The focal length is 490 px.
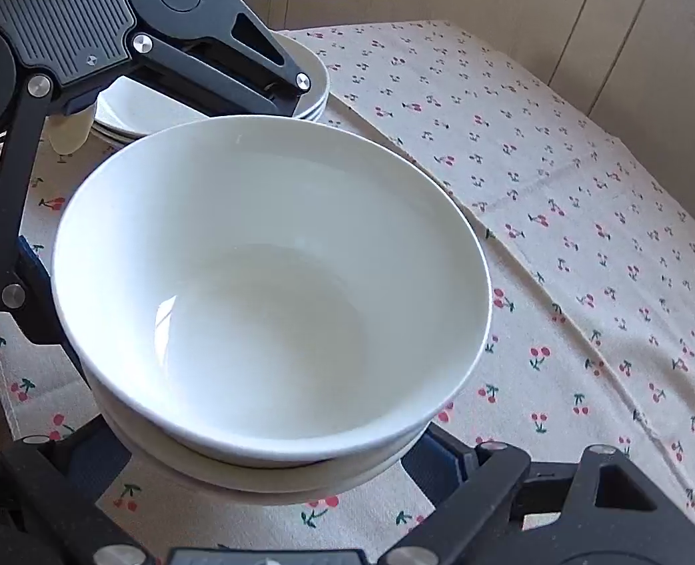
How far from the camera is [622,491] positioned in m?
0.07

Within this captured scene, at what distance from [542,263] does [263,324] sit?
245 millimetres

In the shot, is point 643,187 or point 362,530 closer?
point 362,530

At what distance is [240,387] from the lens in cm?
13.0

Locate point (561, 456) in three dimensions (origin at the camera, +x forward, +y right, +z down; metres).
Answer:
(0.235, 0.117, 0.089)

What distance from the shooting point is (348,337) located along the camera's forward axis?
14.3 centimetres

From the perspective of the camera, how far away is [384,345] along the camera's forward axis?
0.445 feet

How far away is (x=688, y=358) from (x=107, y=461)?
0.37m

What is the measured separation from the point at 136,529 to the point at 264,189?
0.464 feet

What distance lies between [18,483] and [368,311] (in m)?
0.10

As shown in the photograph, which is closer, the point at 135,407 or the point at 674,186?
the point at 135,407

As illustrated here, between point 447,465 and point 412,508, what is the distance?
0.12m

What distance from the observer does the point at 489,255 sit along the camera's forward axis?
0.32 m

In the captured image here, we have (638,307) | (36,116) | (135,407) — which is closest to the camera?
(135,407)

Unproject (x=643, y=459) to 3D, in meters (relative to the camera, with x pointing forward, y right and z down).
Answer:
(0.243, 0.180, 0.100)

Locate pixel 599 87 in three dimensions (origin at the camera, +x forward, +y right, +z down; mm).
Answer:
(684, 417, -310)

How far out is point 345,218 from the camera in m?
0.15

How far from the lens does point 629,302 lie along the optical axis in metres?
0.33

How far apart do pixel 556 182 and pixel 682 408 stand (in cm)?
21.3

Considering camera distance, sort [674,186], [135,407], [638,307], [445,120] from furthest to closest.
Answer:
[674,186]
[445,120]
[638,307]
[135,407]

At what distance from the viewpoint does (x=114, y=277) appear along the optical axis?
0.392 feet

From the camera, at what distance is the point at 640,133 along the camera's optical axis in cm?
66.0

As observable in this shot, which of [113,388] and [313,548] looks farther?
[313,548]
